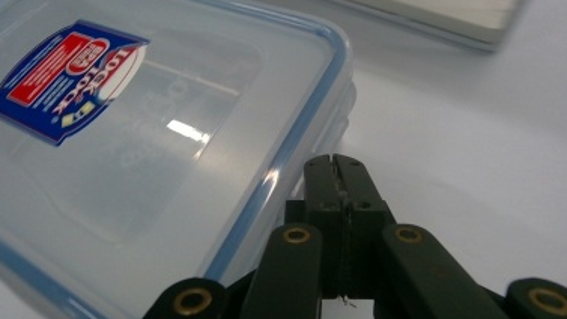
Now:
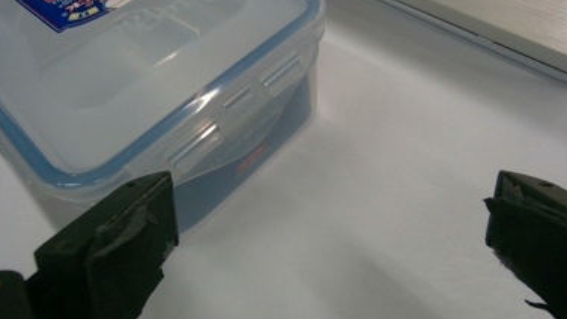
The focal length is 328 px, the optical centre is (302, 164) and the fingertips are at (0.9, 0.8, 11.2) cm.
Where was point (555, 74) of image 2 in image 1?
[470, 43]
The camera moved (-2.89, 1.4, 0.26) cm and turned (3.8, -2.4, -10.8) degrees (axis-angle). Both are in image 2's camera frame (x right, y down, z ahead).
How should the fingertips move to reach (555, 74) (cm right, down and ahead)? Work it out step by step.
In image 1: (470, 43)
Lens distortion: small
Without the rotation = (470, 43) rotated by (-3.8, 2.4, 10.8) degrees = (502, 99)
Parallax in x = 502 - 555 = -53 px
Pixels from centre = 502 - 302 = 200 px
Depth = (focal length * move right - pixels from centre * move ahead) / parallax = (328 * (-2.89) - 200 * 0.26) / (-53) = (-947.92 - 52) / (-53) = -999.92 / (-53) = 18.9 cm
Right of the camera ~ 14.8 cm
Down from the camera ~ -5.3 cm
From the fingertips = (right, down, depth) - fingertips = (14.8, -5.3, 18.9) - (0.9, 0.8, 11.2) = (13.9, -6.1, 7.7) cm
Between the fingers? no
